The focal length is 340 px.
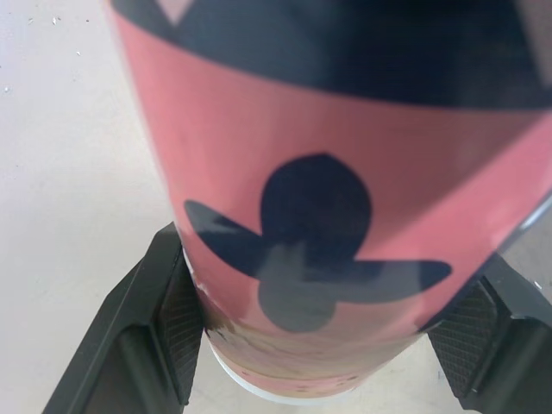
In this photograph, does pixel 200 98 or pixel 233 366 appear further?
pixel 233 366

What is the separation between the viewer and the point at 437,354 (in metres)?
0.076

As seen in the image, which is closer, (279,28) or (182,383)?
(279,28)

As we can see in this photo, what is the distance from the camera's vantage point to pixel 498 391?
0.062 meters

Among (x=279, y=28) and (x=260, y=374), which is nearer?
(x=279, y=28)

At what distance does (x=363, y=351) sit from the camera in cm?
6.6

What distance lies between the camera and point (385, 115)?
39mm

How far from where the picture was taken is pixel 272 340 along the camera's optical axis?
0.062 m

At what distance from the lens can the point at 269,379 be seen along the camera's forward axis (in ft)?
0.245

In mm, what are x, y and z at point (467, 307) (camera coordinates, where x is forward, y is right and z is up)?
(66, 37, -20)

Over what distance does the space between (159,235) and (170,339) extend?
0.072ft

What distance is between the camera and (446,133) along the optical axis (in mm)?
40

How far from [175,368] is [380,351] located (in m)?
0.040

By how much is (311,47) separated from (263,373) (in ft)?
0.212

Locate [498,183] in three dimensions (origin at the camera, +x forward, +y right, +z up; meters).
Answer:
(0.047, 0.031, 0.003)

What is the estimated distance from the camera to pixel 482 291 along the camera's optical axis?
6.2 centimetres

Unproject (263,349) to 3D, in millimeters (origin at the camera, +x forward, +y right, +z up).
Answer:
(65, -3, -27)

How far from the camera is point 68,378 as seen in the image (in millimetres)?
55

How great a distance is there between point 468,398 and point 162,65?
82 millimetres

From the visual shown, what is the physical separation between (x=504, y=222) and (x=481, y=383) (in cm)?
3.3
